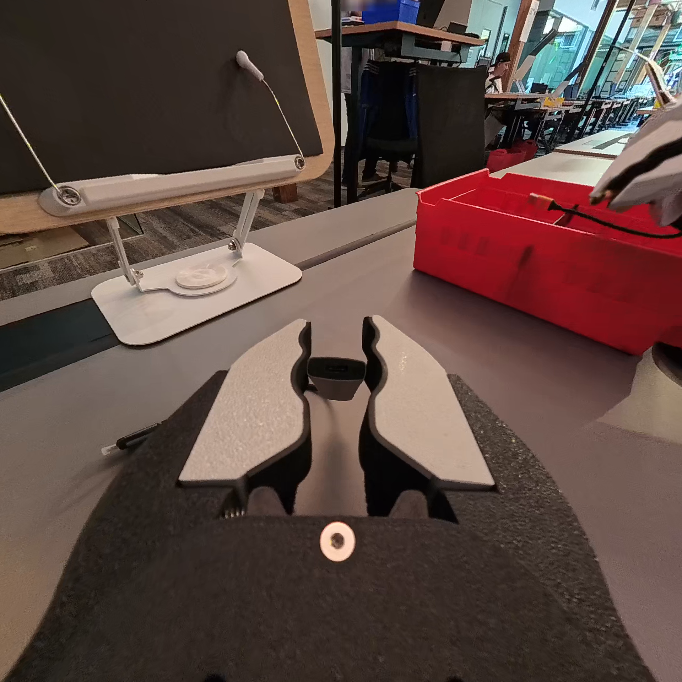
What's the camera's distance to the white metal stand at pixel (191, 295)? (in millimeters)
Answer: About 343 millimeters
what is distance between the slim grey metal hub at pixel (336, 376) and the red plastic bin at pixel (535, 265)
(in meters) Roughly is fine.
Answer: About 0.29 meters
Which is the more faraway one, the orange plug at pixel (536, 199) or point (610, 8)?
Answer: Point (610, 8)
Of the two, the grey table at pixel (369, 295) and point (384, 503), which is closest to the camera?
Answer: Point (384, 503)
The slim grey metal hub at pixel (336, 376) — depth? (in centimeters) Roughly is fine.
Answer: About 11 centimeters
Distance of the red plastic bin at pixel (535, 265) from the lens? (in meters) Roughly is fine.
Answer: About 0.30 meters
